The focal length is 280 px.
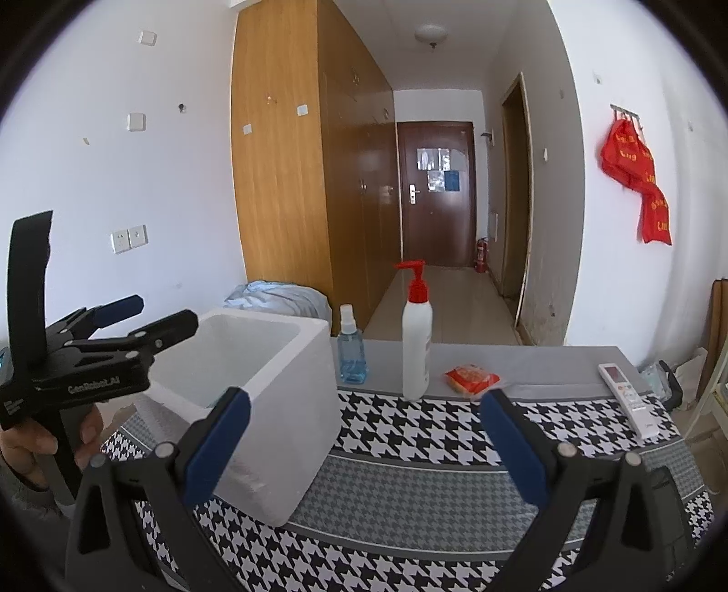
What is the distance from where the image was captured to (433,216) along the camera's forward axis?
3.527 meters

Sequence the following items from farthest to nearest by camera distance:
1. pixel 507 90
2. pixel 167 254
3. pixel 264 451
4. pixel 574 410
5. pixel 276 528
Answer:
pixel 507 90 → pixel 167 254 → pixel 574 410 → pixel 276 528 → pixel 264 451

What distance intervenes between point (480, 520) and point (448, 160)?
3797mm

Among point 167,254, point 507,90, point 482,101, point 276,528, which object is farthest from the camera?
point 482,101

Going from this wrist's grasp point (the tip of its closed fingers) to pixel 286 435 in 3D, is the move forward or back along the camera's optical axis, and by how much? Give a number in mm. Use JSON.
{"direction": "forward", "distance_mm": 89}

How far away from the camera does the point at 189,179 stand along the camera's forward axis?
1.072 meters

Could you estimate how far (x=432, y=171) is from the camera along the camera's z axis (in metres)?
3.280

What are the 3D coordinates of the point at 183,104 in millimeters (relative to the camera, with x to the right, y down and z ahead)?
(-902, -1024, 875)

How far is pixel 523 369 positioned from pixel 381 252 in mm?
2299

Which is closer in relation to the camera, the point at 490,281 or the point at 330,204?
the point at 330,204

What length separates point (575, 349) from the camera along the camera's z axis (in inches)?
17.68

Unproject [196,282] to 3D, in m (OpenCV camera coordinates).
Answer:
(-0.854, -0.141, 1.228)

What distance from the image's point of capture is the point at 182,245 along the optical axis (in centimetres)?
111.1

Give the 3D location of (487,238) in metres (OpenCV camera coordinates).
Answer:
(1.647, -0.957, 3.395)

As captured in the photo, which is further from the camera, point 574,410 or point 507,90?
point 507,90

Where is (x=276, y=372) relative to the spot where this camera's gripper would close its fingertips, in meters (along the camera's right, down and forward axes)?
(-0.069, 0.012, 0.077)

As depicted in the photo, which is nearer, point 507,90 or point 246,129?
point 246,129

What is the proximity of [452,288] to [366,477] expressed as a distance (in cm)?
286.8

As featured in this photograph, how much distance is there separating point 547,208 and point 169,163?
2.072m

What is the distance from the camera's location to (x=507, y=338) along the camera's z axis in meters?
1.911

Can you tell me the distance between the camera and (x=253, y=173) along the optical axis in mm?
1346

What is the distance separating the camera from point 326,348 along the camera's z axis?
0.928ft

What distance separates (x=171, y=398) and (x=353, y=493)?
0.207 meters

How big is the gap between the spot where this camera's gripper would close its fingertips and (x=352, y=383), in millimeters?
319

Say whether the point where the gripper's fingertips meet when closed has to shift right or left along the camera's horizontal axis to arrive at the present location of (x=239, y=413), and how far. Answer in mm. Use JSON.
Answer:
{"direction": "left", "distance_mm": 49}

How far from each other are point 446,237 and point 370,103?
211.5 centimetres

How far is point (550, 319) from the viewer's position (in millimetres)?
1363
